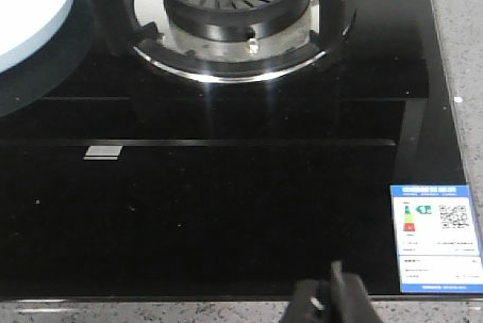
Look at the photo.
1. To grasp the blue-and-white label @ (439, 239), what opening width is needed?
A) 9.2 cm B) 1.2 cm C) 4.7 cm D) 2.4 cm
C)
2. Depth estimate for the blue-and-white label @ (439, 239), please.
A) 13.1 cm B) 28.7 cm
B)
